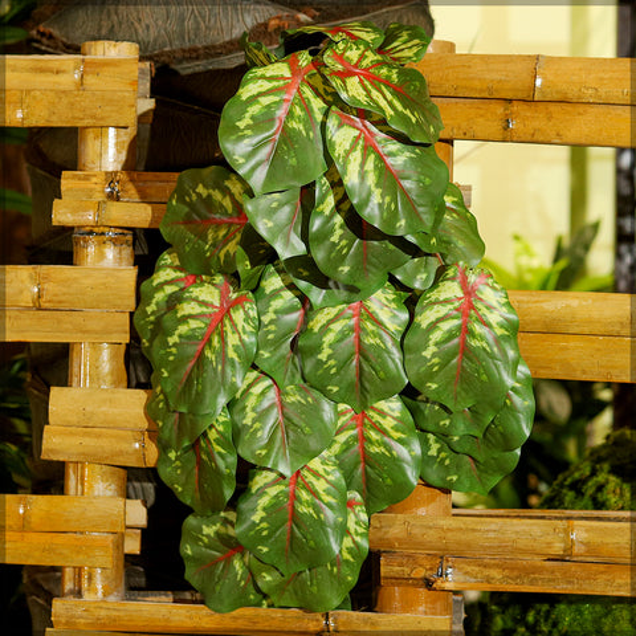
1. Is the bamboo pole at (102, 355) more distant from the camera than 3 m?
No
2. From the camera, how far is the vertical bamboo pole at (423, 490)?
1.31 m
3. Estimate, in the real 3D scene, the distance from the artificial leaf bunch at (322, 325) to the vertical bamboo pole at (423, 490).
0.26 m
4. what's the real distance the variegated leaf at (463, 341) to the bamboo pole at (102, 355)
0.44 m
5. Tell me how far into the scene the point at (264, 410) sits, measured from the camera.
1.22 m
6. From this vantage point, how far off is the artificial leaf bunch?
1.20 m
